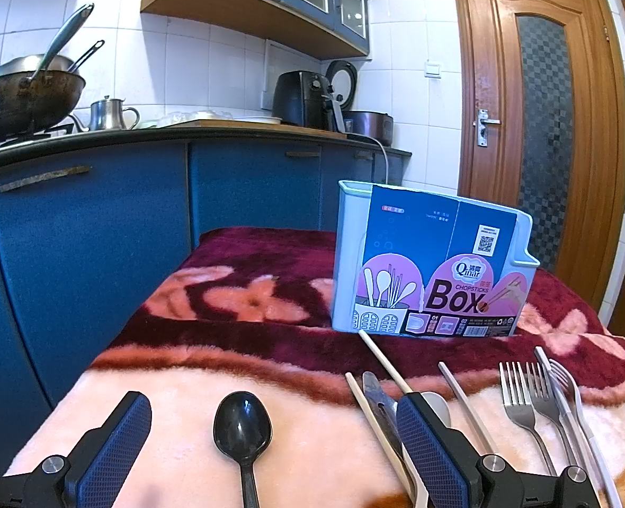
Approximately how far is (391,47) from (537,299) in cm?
156.9

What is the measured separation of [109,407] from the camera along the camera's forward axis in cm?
15.2

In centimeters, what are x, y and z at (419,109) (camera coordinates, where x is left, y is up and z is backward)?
(-53.8, 72.4, -145.4)

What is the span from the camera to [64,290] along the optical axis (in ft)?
1.362

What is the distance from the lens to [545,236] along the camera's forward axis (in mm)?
1236

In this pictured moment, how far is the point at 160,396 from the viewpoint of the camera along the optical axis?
168mm

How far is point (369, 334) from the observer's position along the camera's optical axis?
0.838ft

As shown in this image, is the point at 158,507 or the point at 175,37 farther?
the point at 175,37

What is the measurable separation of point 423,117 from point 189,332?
1570mm

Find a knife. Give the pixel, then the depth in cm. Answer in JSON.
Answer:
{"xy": [376, 391], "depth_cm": 18.3}

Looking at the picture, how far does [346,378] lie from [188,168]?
21.23 inches

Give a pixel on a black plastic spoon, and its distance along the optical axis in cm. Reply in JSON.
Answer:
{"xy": [246, 466], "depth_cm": 12.4}

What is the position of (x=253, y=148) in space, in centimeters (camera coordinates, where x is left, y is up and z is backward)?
(13.0, 24.6, -72.0)

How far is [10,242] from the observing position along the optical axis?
0.326 meters

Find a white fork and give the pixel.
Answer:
(585,434)

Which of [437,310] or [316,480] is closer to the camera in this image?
[316,480]

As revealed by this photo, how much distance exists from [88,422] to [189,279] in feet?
0.695

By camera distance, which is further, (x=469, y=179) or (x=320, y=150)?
(x=469, y=179)

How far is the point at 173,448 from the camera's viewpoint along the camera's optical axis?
0.133 m

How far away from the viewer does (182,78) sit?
3.337 ft
